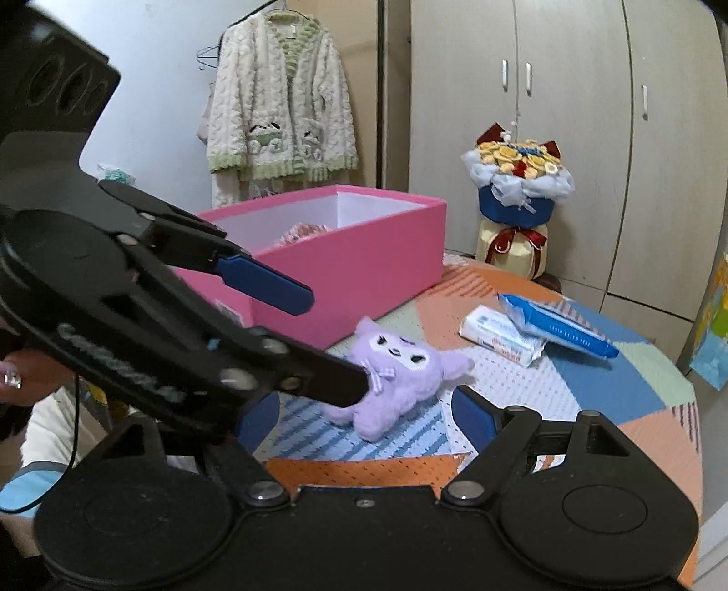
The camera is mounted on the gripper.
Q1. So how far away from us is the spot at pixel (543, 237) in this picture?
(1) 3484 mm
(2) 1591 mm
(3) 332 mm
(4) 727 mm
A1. (4) 727 mm

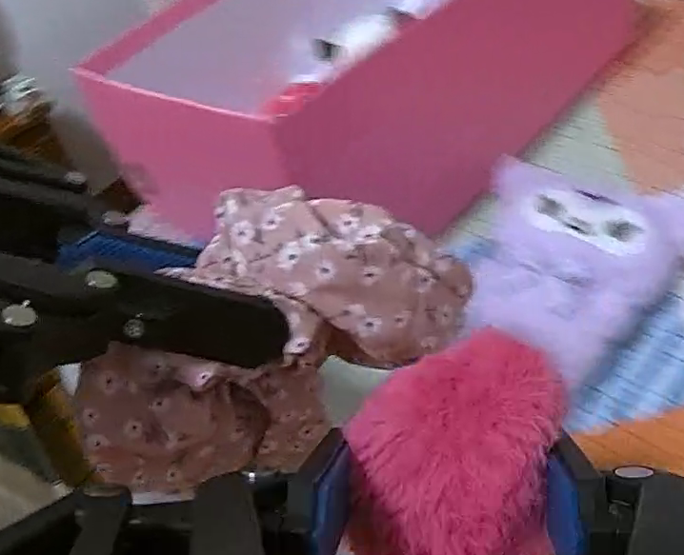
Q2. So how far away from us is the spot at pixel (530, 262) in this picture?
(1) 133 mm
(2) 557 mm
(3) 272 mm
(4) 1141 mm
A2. (3) 272 mm

